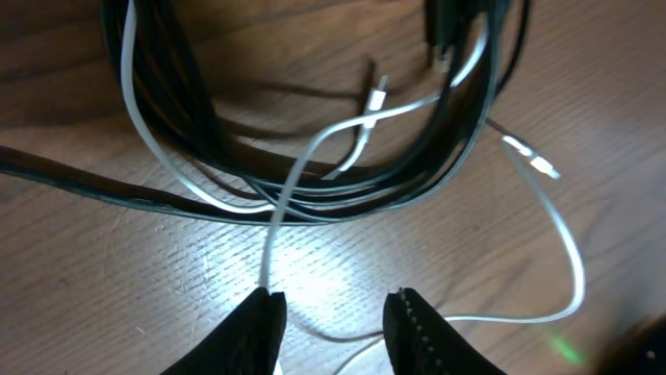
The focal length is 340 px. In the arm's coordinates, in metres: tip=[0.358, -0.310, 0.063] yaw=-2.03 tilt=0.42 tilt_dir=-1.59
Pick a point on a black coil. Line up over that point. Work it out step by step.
Black coil: at (171, 94)
Spot straight below the gripper: (278, 222)
Gap right in the image ~ -0.038 m
Gap up in the image ~ 0.057 m
Image right, in the arm's axes = (cos(yaw), sin(yaw)) = (cos(-2.03), sin(-2.03)) = (-0.443, -0.896)
Image up, in the arm's axes = (-sin(yaw), cos(yaw)) = (0.896, -0.443)
Move = gap right * image right + gap up * image up = -0.038 * (-0.443, -0.896) + 0.057 * (0.896, -0.443) = (0.068, 0.009) m
New position = tip + move = (0.358, -0.310) + (0.068, 0.009) = (0.426, -0.301) m
Length of the move = sqrt(0.068**2 + 0.009**2) = 0.069 m
Lined up before moving (within 0.02 m)? 0.069 >= 0.02, so no
